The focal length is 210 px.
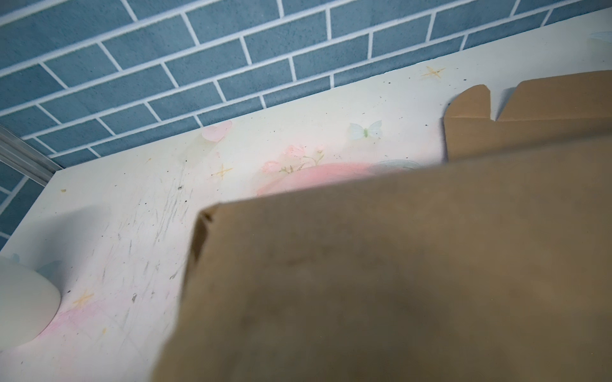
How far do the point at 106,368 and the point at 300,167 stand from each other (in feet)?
0.85

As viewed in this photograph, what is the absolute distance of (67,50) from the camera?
0.30 metres

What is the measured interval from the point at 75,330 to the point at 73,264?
88 mm

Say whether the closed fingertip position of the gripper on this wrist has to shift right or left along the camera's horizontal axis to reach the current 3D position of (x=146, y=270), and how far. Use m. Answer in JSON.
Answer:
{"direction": "left", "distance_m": 0.164}

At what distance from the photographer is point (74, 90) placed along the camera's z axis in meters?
0.34

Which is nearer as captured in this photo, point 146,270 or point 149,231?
point 146,270

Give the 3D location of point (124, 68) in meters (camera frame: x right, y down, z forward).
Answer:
(-0.258, -0.197, 0.321)

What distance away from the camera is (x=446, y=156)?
229 millimetres

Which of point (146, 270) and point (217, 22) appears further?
point (217, 22)

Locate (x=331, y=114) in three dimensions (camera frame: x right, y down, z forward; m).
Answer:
(0.049, -0.128, 0.311)

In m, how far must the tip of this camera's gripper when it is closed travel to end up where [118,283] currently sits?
0.24

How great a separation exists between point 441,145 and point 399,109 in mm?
78

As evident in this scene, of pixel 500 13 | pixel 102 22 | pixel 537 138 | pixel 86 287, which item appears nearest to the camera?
pixel 537 138

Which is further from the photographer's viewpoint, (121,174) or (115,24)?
(121,174)

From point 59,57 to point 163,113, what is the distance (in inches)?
5.10

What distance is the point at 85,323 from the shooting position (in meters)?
0.21

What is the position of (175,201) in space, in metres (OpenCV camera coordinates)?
(-0.161, -0.009, 0.283)

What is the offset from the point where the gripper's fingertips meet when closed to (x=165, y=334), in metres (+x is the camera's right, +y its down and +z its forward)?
(-0.117, 0.054, 0.098)

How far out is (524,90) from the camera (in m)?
0.24

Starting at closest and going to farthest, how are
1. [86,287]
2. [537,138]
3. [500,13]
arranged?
[537,138] < [86,287] < [500,13]

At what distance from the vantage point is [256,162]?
0.29m

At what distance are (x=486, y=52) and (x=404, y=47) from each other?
112 mm

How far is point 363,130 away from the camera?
10.98 inches

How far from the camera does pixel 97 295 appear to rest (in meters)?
0.23

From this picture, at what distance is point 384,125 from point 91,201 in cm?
43.4

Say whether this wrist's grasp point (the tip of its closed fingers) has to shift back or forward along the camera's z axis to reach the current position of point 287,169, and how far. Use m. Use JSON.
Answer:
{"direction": "forward", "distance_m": 0.176}

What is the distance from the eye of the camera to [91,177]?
14.02 inches
